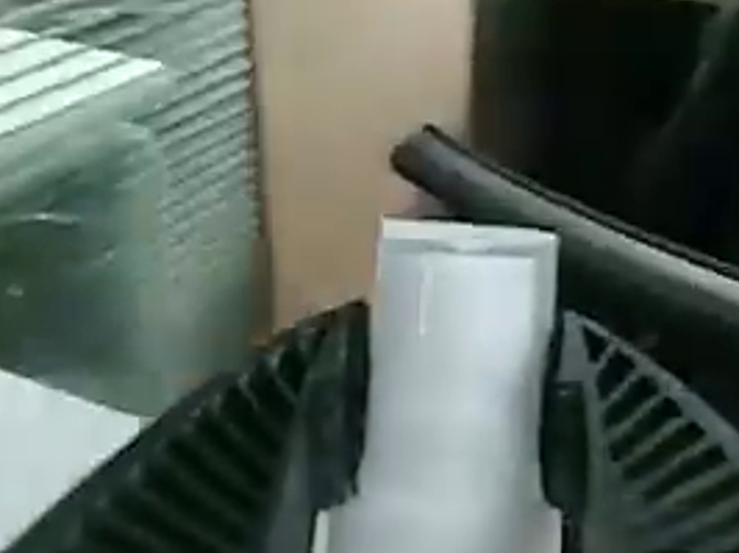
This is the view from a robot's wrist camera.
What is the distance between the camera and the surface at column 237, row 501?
Approximately 11 cm
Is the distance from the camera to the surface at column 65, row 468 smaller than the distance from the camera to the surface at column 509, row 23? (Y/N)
Y
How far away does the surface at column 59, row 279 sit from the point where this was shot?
Approximately 121 cm
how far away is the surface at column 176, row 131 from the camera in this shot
Approximately 127 cm
